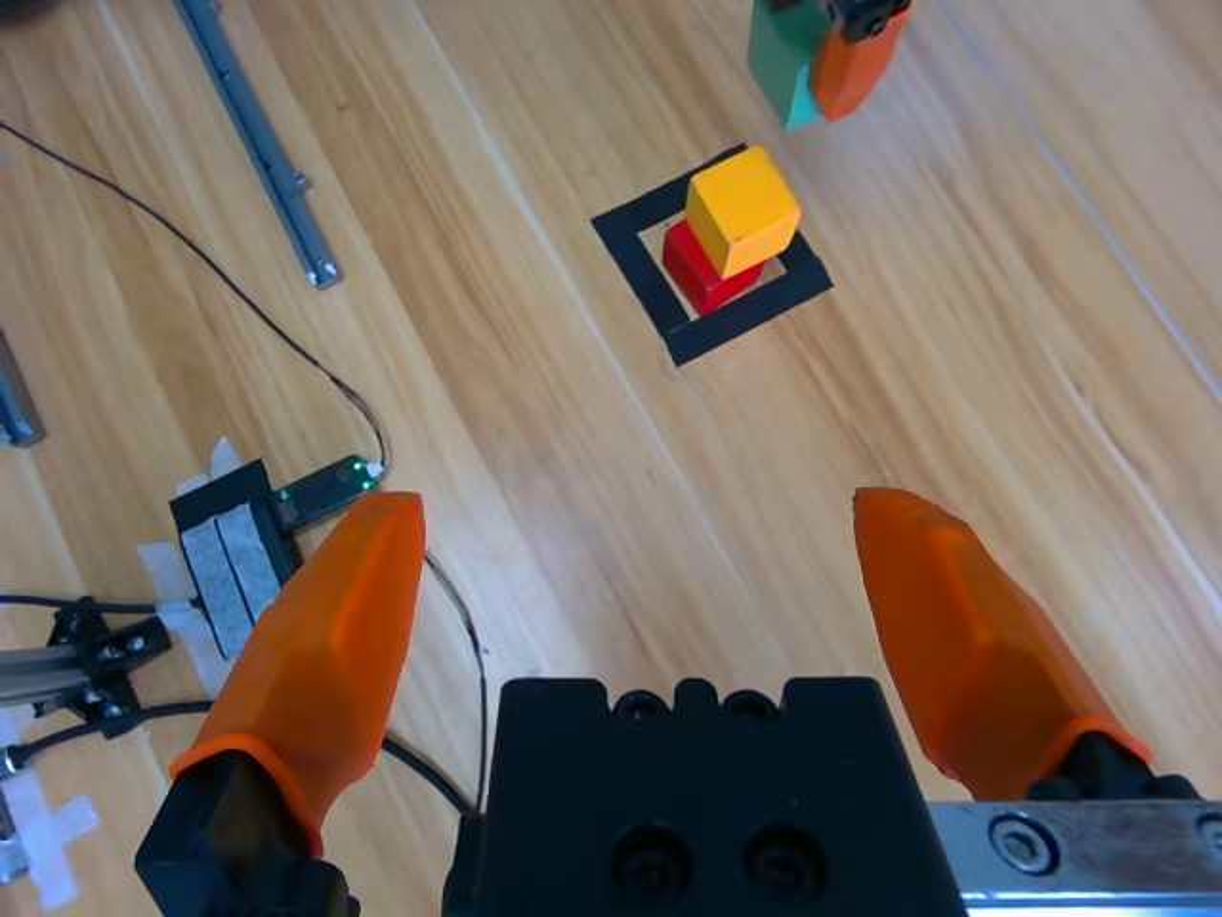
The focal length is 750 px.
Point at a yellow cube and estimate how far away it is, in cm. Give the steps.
Pixel: (745, 211)
Edges: (718, 163), (766, 259)
Span in the image = √((766 − 718)² + (259 − 163)²) = 107 px
Real span ≈ 5.2 cm
Depth = focal length × real span / span in the image = 750 × 5.2 / 107 = 36.4 cm
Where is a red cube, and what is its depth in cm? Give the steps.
Pixel: (684, 258)
Edges: (663, 251), (740, 293)
Span in the image = √((740 − 663)² + (293 − 251)²) = 88 px
Real span ≈ 4.8 cm
Depth = focal length × real span / span in the image = 750 × 4.8 / 88 = 40.9 cm
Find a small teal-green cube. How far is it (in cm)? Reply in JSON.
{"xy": [787, 39], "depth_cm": 28.4}
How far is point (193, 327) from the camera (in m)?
0.428
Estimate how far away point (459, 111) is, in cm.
44.7
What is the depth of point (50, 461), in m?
0.416
